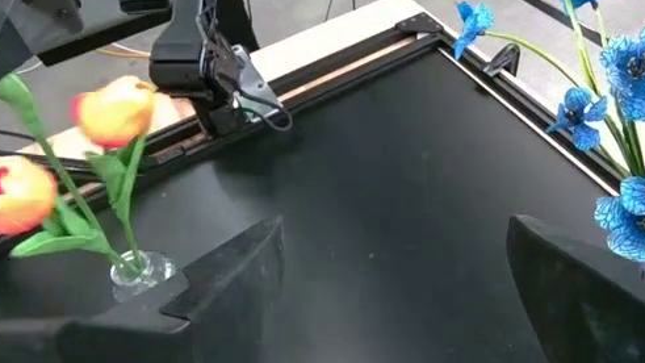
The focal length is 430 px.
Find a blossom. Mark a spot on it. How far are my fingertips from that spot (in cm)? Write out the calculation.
Where the fingertips would meet: at (408, 234), depth ≈ 10.9 cm
Blossom: at (112, 109), depth ≈ 23.8 cm
Ahead = object depth - fingertip depth = 23.8 - 10.9 = 12.9 cm
Right of the fingertips ≈ -15.4 cm
Down from the fingertips ≈ -4.7 cm
Straight-line distance = √(ahead² + right² + down²) = √(12.9² + (-15.4)² + (-4.7)²) = 20.6 cm
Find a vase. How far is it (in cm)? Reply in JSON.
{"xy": [132, 283], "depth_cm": 39.3}
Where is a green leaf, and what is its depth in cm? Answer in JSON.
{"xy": [109, 167], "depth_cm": 25.8}
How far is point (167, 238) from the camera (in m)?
0.519
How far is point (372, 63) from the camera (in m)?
0.670
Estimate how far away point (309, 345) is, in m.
0.428
